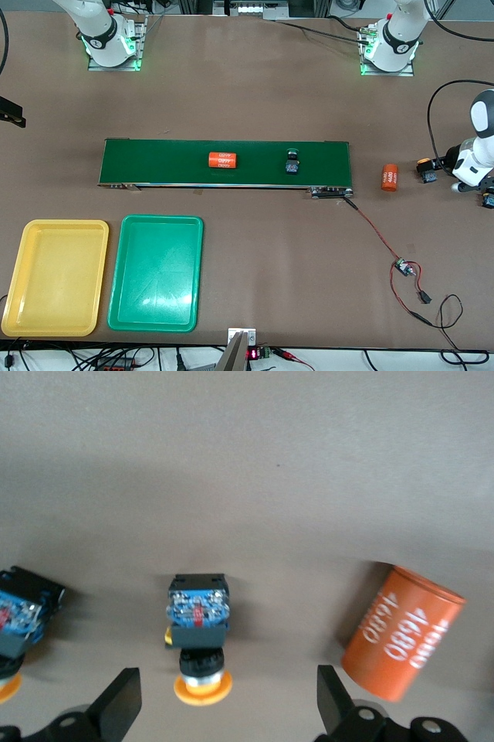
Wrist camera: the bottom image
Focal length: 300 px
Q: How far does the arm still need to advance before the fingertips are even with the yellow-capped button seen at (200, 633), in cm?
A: Roughly 1.9 cm ahead of the tips.
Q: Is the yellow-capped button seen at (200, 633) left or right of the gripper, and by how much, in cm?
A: Maybe 2.0 cm to the left.
